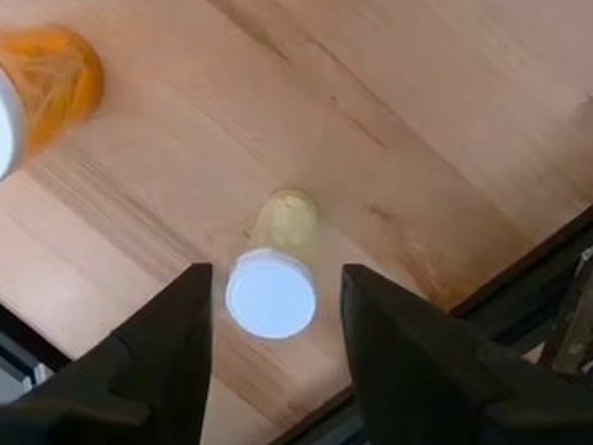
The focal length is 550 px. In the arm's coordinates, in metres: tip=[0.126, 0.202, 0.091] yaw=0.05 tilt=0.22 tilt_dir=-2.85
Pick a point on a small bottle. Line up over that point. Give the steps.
Small bottle: pixel (272, 292)
Going straight down, the gripper lands at: (319, 136)
Offset right in the picture ≈ -0.007 m
Offset up in the picture ≈ -0.027 m
Picture right, in the arm's axes = (cos(yaw), sin(yaw)) = (cos(0.05), sin(0.05)) = (0.999, 0.050)
Picture up, in the arm's axes = (-sin(yaw), cos(yaw)) = (-0.050, 0.999)
Move = offset right × picture right + offset up × picture up = -0.007 × (0.999, 0.050) + (-0.027) × (-0.050, 0.999) = (-0.006, -0.027) m
Goal = tip + move = (0.126, 0.202) + (-0.006, -0.027) = (0.120, 0.175) m
Length of the move = √((-0.006)² + (-0.027)²) = 0.028 m
Lined up already (within 0.02 m)? 0.028 ≥ 0.02, so no
